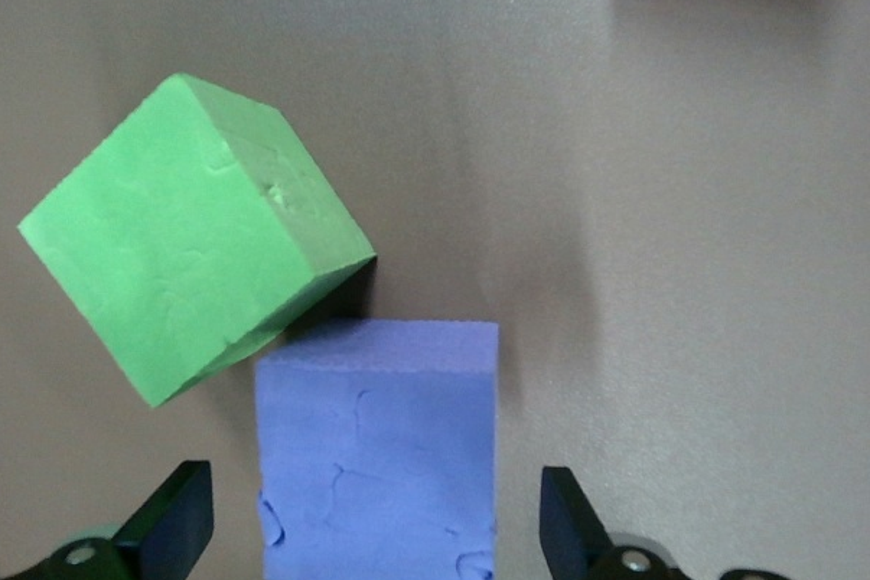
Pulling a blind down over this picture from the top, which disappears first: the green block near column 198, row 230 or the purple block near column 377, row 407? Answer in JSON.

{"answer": "the green block"}

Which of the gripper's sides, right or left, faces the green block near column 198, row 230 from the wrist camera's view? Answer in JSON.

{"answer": "left"}

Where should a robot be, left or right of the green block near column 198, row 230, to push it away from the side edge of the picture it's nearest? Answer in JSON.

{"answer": "left"}

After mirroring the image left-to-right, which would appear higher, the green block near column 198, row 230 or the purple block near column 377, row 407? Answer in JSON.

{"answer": "the green block"}

